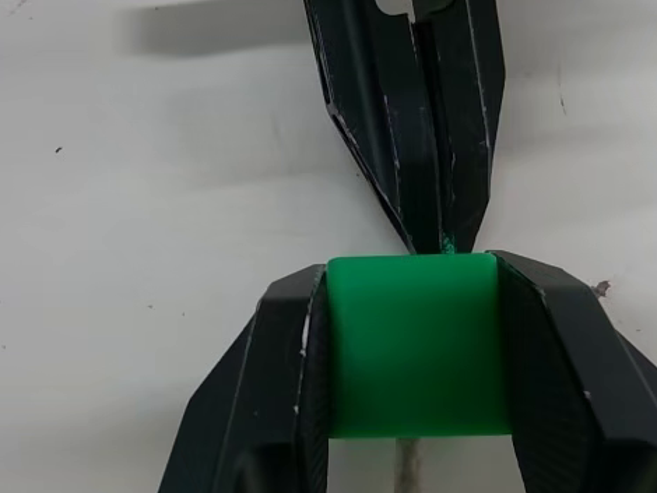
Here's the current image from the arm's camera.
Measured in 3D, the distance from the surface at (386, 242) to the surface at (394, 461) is 4.3 centimetres.
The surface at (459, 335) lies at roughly 8.3 centimetres from the camera.
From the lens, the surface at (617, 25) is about 12.2 centimetres away.
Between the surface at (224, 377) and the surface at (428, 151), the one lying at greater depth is the surface at (428, 151).
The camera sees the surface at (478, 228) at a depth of 10.2 centimetres.
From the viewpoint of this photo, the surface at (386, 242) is 11.4 centimetres away.
